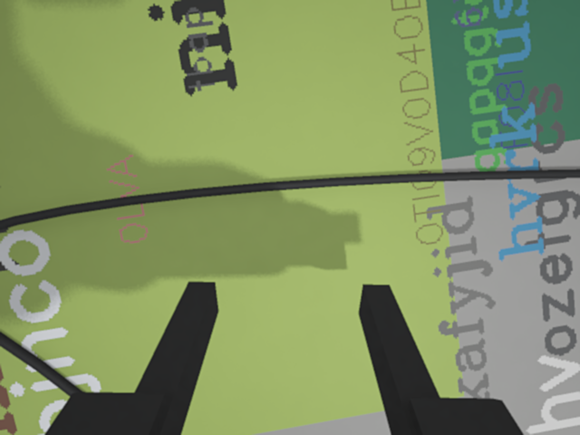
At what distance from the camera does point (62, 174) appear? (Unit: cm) 11.1 cm.
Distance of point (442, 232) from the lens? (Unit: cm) 12.1 cm.
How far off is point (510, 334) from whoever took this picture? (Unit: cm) 12.7 cm.
